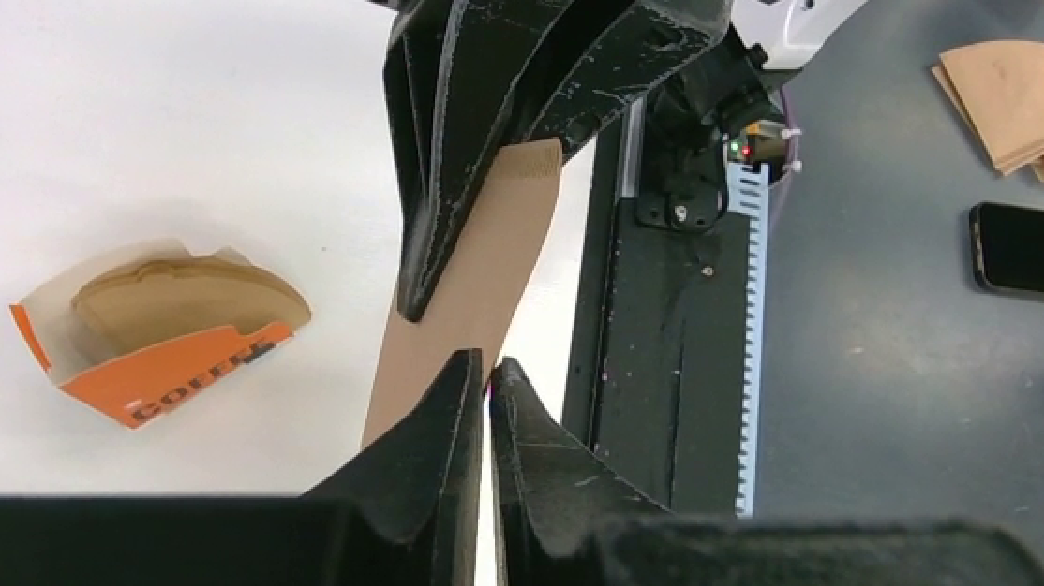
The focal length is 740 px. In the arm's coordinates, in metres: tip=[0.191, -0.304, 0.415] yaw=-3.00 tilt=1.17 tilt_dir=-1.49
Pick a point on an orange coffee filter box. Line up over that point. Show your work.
Orange coffee filter box: pixel (145, 322)
Spot straight below the gripper: (413, 468)
Gap right in the image ~ -0.168 m
Gap up in the image ~ 0.080 m
Image right, in the arm's axes = (cos(yaw), sin(yaw)) = (cos(-3.00), sin(-3.00)) = (-0.990, -0.141)
Image up, in the arm's axes = (-sin(yaw), cos(yaw)) = (0.141, -0.990)
Move = gap right * image right + gap up * image up = -0.168 * (-0.990, -0.141) + 0.080 * (0.141, -0.990) = (0.178, -0.056) m
Target = tip + move = (0.191, -0.304) + (0.178, -0.056) = (0.369, -0.360) m
Distance to move = sqrt(0.178**2 + (-0.056)**2) = 0.187 m
Lined up before moving (within 0.02 m)? 0.187 >= 0.02, so no
